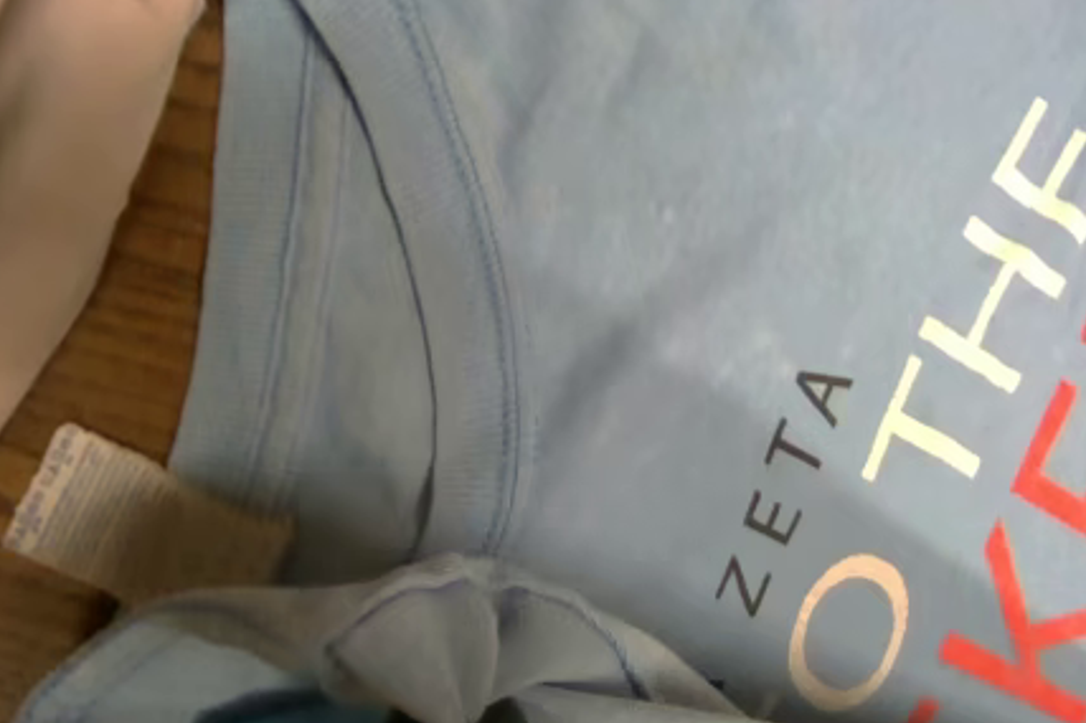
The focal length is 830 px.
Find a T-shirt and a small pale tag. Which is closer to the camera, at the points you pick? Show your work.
T-shirt: at (742, 305), depth ≈ 18.4 cm
Small pale tag: at (120, 526), depth ≈ 15.9 cm
Compare the depths: 15.9 < 18.4
Closer to the camera: small pale tag
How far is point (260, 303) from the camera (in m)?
0.160
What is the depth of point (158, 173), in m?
0.153
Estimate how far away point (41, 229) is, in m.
0.139
